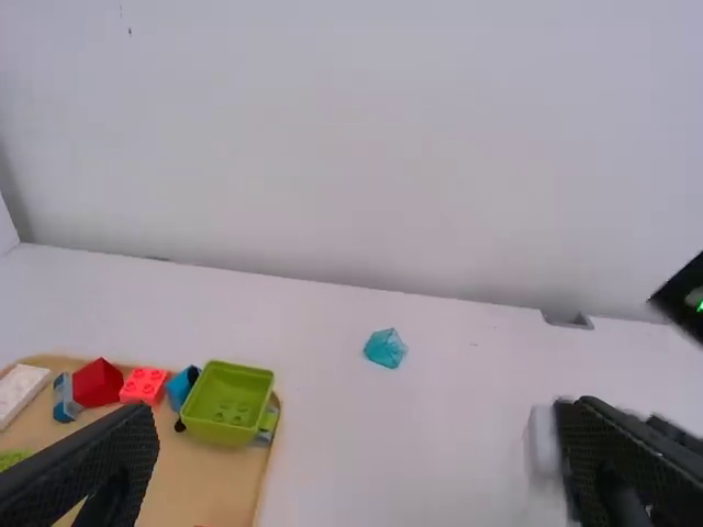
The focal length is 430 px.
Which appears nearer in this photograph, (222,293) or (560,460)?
(560,460)

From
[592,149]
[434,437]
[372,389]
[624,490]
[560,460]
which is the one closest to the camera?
[624,490]

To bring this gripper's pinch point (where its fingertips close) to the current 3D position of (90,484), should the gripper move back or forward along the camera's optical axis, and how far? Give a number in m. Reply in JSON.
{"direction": "back", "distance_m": 0.022}

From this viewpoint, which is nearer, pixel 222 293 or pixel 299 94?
pixel 299 94

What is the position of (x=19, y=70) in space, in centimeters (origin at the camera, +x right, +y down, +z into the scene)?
(-38.6, -22.2, 48.0)

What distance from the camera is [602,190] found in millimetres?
520

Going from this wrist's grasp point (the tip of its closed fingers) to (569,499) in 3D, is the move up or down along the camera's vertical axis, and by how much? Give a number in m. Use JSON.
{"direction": "down", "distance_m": 0.069}

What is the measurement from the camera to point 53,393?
1.292 feet

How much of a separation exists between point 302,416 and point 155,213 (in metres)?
0.348

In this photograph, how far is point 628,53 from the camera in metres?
0.437

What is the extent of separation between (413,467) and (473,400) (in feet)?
0.351

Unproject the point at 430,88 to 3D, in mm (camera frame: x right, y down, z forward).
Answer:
(75, -196, 466)

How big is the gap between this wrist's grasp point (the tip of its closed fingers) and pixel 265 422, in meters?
0.310

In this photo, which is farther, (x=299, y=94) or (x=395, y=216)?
(x=395, y=216)

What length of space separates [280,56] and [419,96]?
15.5 centimetres

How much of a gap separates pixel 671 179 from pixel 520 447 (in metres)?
0.367

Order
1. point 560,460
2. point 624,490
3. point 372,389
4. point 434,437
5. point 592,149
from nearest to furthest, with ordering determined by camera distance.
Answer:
point 624,490, point 560,460, point 434,437, point 372,389, point 592,149

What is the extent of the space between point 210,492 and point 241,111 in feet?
1.282

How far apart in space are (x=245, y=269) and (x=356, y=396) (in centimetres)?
27.1

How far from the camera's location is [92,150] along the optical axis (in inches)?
20.80

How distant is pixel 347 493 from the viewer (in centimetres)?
35.5

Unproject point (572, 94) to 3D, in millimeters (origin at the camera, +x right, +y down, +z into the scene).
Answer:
(230, -188, 461)

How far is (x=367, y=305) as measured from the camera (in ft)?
1.828

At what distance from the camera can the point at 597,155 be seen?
19.52 inches

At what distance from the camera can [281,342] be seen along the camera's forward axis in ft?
1.598

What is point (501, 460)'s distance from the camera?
1.297 ft

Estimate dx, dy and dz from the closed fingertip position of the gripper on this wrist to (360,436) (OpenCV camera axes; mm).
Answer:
(-1, 123, 305)
